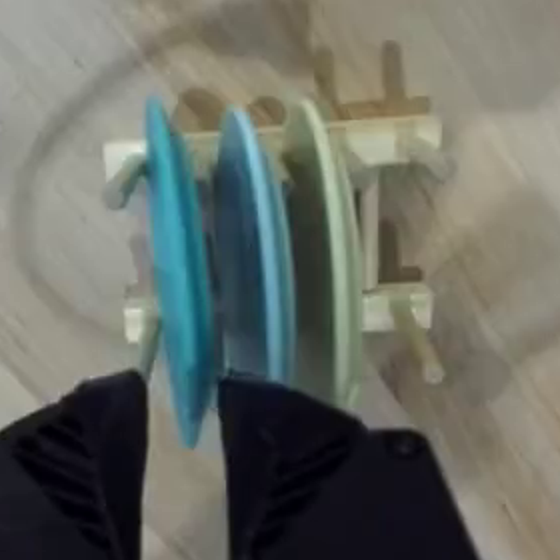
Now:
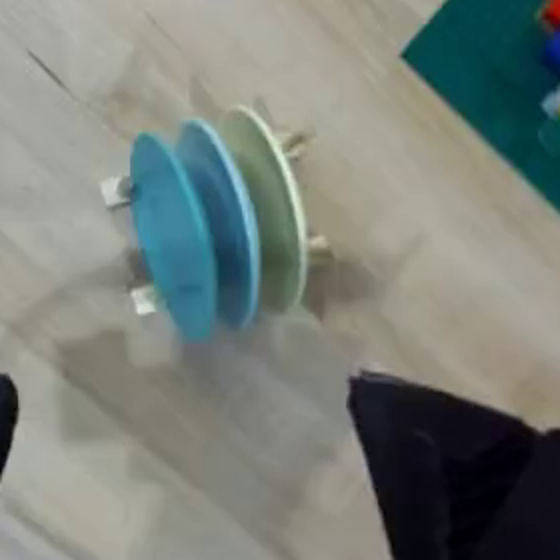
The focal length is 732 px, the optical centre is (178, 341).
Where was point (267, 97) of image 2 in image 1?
[409, 45]
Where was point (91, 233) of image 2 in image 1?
[86, 206]
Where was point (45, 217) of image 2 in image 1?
[24, 168]
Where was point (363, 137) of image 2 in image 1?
[551, 142]
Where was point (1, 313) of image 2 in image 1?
out of view
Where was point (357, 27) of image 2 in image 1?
out of view
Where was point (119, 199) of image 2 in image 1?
[129, 173]
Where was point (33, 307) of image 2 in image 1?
out of view
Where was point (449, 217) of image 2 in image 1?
out of view
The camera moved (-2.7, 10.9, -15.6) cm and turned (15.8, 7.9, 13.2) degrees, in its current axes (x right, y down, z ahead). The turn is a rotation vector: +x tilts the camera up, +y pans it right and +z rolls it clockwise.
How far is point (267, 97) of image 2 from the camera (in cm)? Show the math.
In image 1: (409, 45)
Lens distortion: small
Without the rotation = (409, 45) rotated by (-15.8, -7.9, -13.2) degrees = (246, 236)
Shift in y = 236 - 97 = 139 px
Pixels from centre = 236 - 341 = -105 px
Depth = (focal length * move down - pixels from centre * move ahead) / shift = (732 * 10.9 - (-105) * (-15.6)) / 139 = (7978.8 - 1638) / 139 = 6340.8 / 139 = 45.6 cm
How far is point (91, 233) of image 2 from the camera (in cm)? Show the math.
In image 1: (86, 206)
Lens distortion: small
Without the rotation = (86, 206) rotated by (-15.8, -7.9, -13.2) degrees = (-23, 444)
Shift in y = 444 - 233 = 211 px
Pixels from centre = 444 - 341 = 103 px
Depth = (focal length * move down - pixels from centre * move ahead) / shift = (732 * 10.9 - 103 * (-15.6)) / 211 = (7978.8 - (-1606.8)) / 211 = 9585.6 / 211 = 45.4 cm
